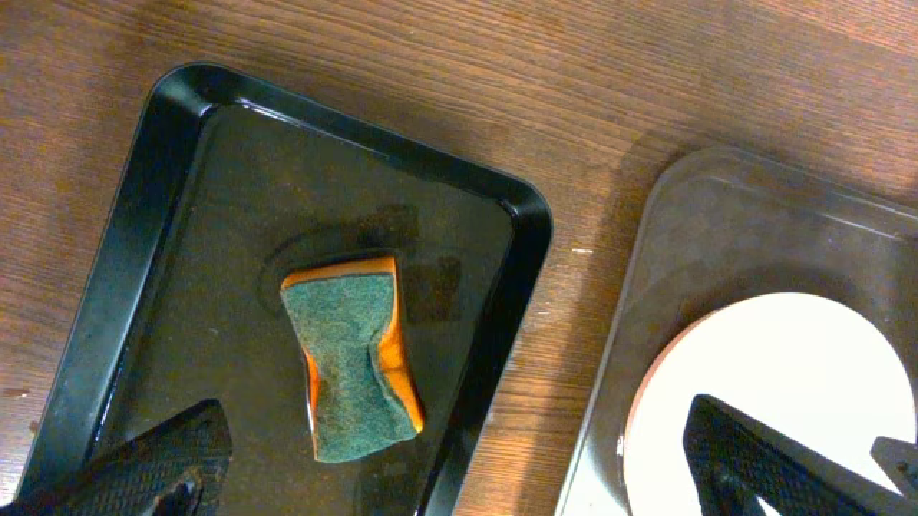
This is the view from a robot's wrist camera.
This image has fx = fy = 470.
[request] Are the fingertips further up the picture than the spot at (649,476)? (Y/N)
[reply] Y
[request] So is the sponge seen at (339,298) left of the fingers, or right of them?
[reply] left
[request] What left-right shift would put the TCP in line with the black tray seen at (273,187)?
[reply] left: 9.7 centimeters
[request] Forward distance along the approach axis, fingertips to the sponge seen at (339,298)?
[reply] 12.0 centimeters
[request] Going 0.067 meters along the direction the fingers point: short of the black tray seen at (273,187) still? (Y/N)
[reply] Y
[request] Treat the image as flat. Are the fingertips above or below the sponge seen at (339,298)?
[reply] below
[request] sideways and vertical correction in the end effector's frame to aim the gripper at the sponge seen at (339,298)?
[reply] left: 5.7 centimeters, down: 4.3 centimeters
